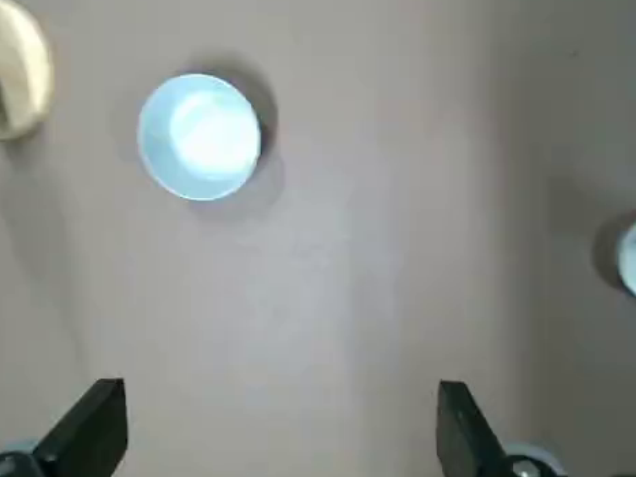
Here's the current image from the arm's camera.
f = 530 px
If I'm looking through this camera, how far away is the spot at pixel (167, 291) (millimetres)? Roughly 595 mm.
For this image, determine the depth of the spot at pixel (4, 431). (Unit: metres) Depth: 0.674 m.
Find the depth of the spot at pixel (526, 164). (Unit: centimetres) That's 50.7 cm.
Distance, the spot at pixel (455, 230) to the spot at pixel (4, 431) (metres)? Straight line: 0.609 m.
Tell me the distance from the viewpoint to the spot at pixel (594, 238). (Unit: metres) I'd say 0.513 m.
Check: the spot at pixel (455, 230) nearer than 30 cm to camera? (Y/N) N
